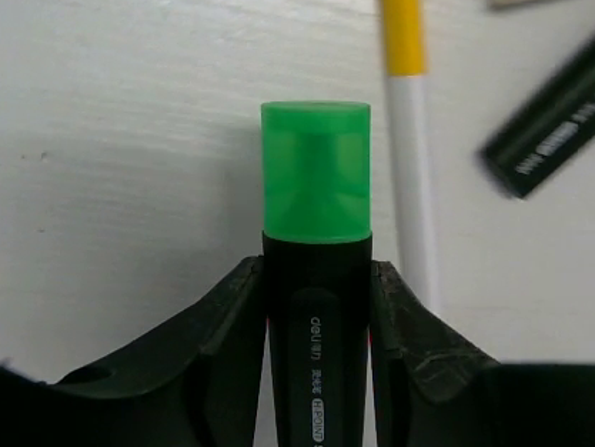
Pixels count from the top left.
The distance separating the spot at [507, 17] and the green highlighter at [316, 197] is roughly 10.6cm.
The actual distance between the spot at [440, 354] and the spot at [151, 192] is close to 12.2cm.
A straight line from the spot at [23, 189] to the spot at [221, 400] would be 11.6cm long.
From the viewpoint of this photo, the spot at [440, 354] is 8.2cm away.
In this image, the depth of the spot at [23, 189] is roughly 17.4cm.
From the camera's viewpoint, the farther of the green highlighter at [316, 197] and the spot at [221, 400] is the green highlighter at [316, 197].
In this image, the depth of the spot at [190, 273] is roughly 18.9cm.
